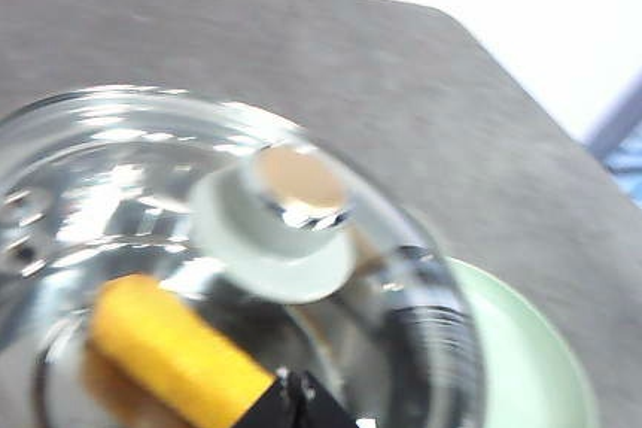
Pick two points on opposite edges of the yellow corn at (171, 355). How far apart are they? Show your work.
True size ~ 3.8 cm
Edge pixels: (143, 390), (200, 319)
Size in the image = sqrt((200 - 143)**2 + (390 - 319)**2) = 91 px
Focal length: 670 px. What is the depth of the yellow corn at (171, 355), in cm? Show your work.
Depth = focal length * true size / size in the image = 670 * 3.8 / 91 = 28.0 cm
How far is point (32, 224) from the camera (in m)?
0.29
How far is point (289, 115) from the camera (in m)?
0.67
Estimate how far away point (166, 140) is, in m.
0.35
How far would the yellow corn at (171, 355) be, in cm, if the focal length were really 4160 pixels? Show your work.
Depth = focal length * true size / size in the image = 4160 * 3.8 / 91 = 173.7 cm
